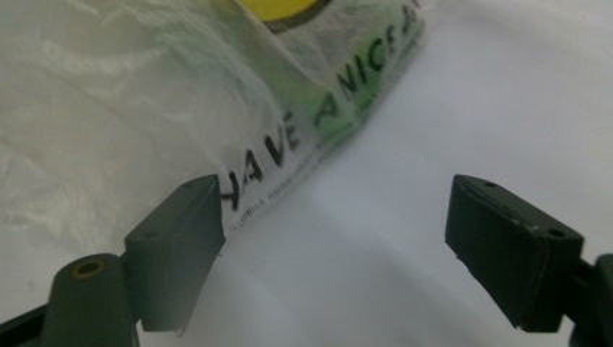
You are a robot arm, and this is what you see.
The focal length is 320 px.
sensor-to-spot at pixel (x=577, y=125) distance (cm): 17
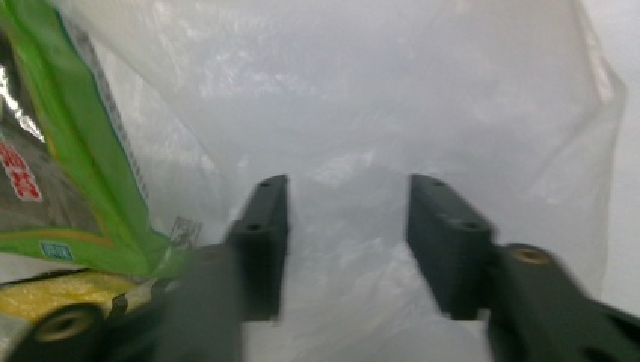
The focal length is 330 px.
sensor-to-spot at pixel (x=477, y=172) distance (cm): 15
